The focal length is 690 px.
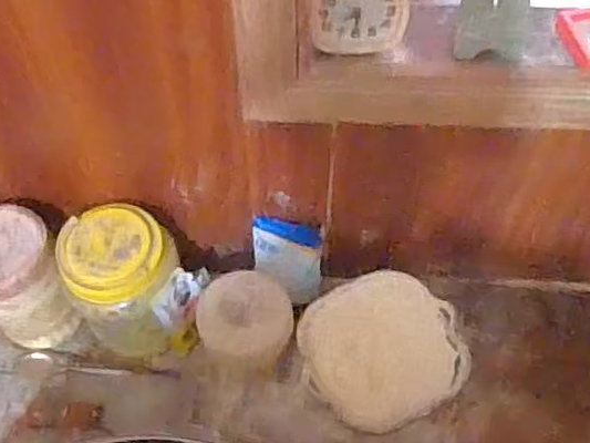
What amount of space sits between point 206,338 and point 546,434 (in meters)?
0.433

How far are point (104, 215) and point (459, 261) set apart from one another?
0.448 m

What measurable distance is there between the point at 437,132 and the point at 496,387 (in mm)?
342

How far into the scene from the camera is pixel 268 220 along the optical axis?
34.11 inches

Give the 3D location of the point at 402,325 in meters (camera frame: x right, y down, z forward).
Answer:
(0.134, 0.130, 0.866)

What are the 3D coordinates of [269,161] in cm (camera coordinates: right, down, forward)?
(-2.9, -6.9, 79.8)

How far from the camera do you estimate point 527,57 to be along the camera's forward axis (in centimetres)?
68.8

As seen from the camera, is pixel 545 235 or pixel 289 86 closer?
pixel 289 86

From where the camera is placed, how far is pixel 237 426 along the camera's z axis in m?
0.857

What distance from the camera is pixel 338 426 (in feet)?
2.705

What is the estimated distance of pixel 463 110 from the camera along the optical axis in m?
0.681

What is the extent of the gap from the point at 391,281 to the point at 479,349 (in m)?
0.146

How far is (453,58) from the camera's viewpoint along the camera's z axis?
0.676 metres

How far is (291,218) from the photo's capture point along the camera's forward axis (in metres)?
0.861

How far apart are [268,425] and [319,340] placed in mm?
121

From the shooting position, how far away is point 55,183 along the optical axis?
86.8cm

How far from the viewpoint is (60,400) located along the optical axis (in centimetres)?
88.7

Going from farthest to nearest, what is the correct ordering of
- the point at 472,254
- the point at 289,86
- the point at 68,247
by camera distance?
the point at 472,254, the point at 68,247, the point at 289,86

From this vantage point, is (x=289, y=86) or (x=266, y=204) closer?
(x=289, y=86)

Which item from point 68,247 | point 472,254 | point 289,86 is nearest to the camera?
point 289,86

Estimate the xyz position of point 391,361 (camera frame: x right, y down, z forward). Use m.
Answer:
(0.118, 0.172, 0.849)

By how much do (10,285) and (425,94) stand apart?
0.492 metres

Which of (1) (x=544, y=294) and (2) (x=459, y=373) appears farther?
(1) (x=544, y=294)
